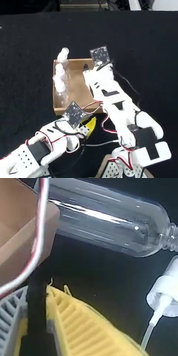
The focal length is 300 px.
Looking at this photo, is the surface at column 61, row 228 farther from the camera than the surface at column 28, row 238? Yes
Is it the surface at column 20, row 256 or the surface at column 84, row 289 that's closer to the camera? The surface at column 20, row 256
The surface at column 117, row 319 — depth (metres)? 0.21 m
